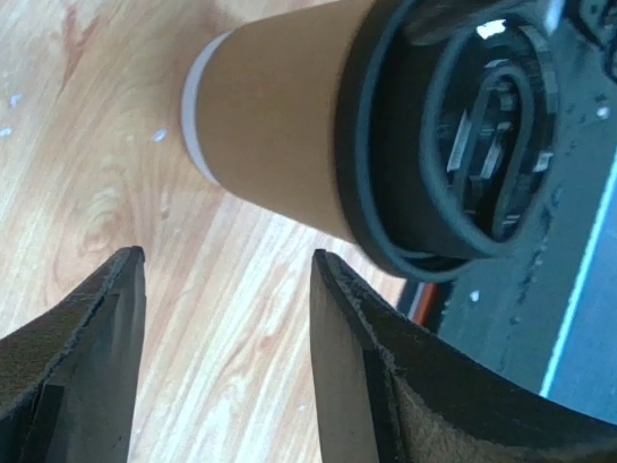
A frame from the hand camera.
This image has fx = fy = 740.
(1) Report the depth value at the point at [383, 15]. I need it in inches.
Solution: roughly 6.9 inches
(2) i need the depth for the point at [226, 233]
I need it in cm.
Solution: roughly 27.9 centimetres
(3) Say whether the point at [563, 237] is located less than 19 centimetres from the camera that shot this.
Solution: no
